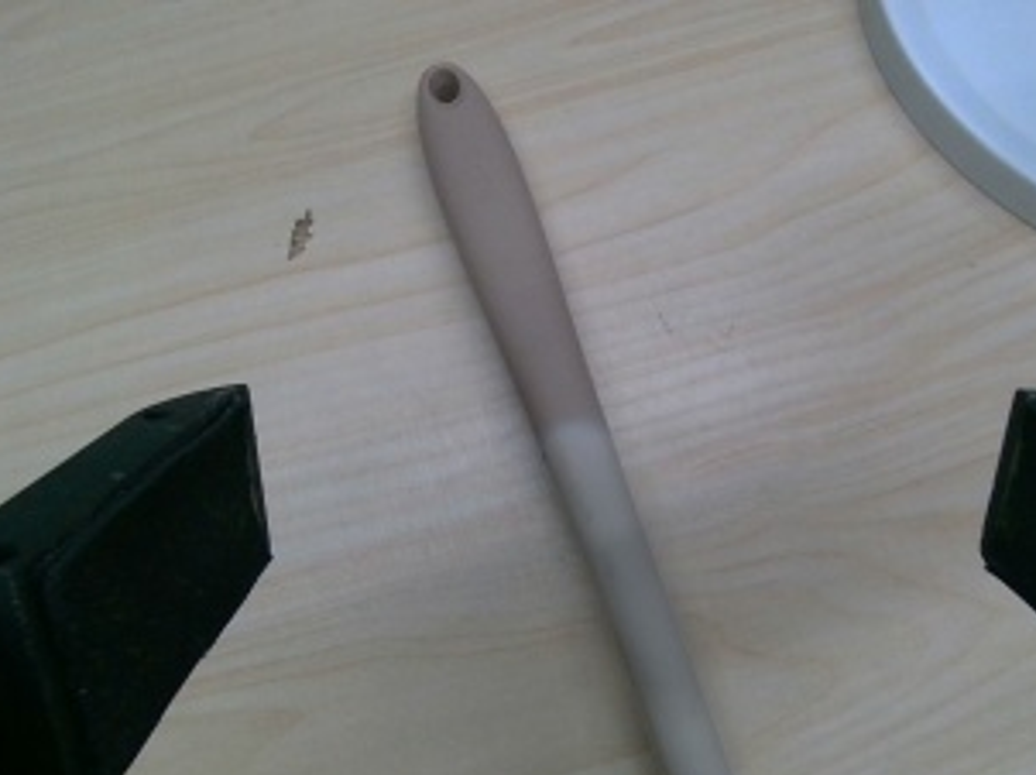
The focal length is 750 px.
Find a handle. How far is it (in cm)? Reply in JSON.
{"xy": [567, 413], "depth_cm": 16.5}
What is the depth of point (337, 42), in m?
0.23
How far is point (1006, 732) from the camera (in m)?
0.15
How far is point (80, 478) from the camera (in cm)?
6.9
